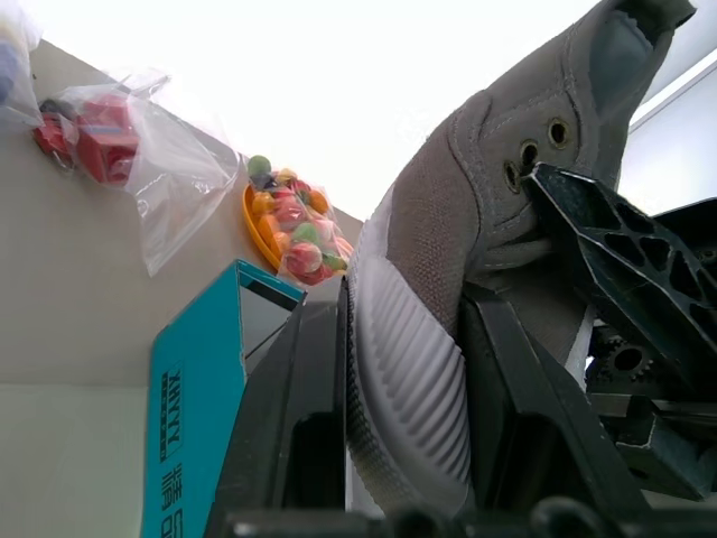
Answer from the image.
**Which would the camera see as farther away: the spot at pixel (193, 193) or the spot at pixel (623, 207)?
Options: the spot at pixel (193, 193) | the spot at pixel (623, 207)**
the spot at pixel (193, 193)

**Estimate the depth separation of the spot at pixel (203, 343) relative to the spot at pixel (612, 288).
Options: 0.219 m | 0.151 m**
0.151 m

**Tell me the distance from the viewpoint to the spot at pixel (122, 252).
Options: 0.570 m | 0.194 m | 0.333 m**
0.333 m

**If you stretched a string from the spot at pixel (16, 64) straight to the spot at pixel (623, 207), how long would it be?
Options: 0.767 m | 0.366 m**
0.366 m

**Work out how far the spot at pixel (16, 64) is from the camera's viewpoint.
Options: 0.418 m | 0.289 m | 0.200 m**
0.289 m

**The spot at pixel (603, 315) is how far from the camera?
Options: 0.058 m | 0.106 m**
0.106 m

